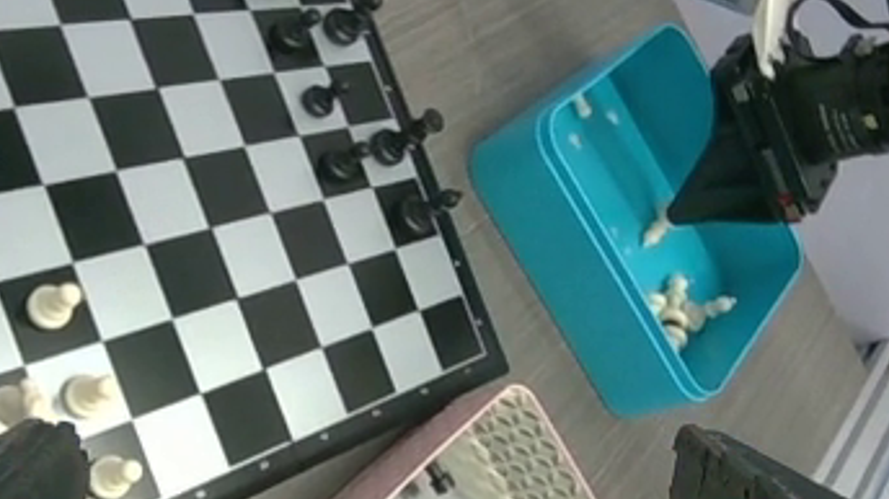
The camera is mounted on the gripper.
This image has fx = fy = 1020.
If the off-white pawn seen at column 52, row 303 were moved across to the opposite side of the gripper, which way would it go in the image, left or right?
right

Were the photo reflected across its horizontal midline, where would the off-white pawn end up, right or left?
left

